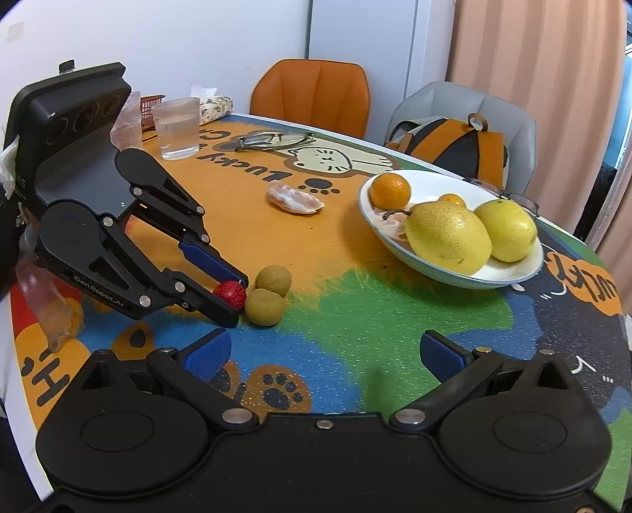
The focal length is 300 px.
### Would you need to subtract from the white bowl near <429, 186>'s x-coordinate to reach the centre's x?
yes

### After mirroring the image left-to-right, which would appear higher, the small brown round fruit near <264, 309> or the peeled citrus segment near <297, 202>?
the peeled citrus segment

